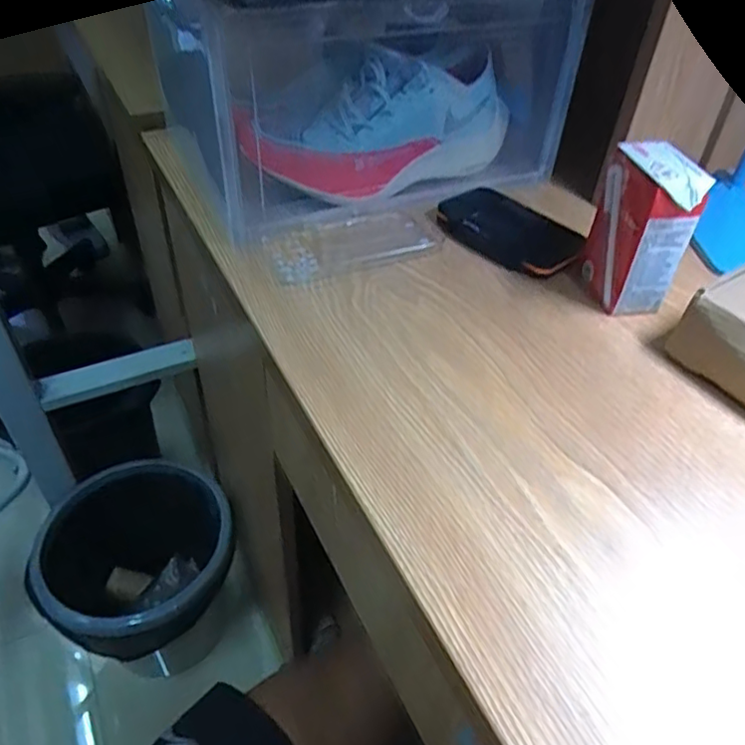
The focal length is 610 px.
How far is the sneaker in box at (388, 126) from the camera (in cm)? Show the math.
Opposite edges: (240, 150), (496, 80)
Physical span ≈ 23.9 cm
Span in pixels = √((496 − 240)² + (150 − 80)²) = 265 px
Depth = focal length × physical span / span in pixels = 610 × 23.9 / 265 = 55.0 cm
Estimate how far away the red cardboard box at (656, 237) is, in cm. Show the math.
Opposite edges: (675, 147), (604, 310)
Physical span ≈ 12.9 cm
Span in pixels = √((675 − 604)² + (310 − 147)²) = 178 px
Depth = focal length × physical span / span in pixels = 610 × 12.9 / 178 = 44.2 cm
